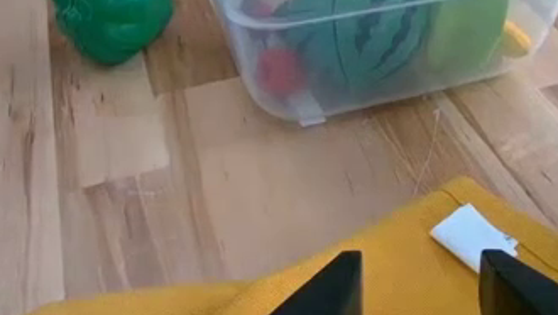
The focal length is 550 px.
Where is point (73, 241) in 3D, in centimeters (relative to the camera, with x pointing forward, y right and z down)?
(21.7, -7.4, 3.1)

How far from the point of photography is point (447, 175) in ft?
0.75

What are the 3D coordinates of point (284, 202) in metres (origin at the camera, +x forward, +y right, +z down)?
(0.223, 0.003, 0.018)

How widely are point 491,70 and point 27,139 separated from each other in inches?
8.38

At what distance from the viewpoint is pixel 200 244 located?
21.1 centimetres

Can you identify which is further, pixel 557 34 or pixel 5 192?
pixel 557 34

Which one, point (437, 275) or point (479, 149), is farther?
point (479, 149)

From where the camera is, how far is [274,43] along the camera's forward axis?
22.1 centimetres

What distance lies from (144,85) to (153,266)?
10.8cm

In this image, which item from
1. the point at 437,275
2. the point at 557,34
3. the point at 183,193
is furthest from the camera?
the point at 557,34

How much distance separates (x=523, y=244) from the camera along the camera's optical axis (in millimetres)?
180

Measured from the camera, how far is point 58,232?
0.22m

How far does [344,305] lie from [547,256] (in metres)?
0.12

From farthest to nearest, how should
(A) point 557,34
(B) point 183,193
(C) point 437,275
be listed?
(A) point 557,34, (B) point 183,193, (C) point 437,275

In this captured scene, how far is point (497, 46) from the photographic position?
250 millimetres

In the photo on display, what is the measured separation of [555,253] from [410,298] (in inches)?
2.09

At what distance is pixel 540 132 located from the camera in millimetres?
242

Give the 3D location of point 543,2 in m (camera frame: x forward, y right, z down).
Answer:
(0.238, 0.119, -0.070)

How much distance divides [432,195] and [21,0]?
26.9 centimetres

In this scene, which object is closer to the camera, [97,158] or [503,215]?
[503,215]

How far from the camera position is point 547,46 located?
11.47 inches

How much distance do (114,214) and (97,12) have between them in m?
0.10

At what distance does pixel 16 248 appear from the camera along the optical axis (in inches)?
8.54
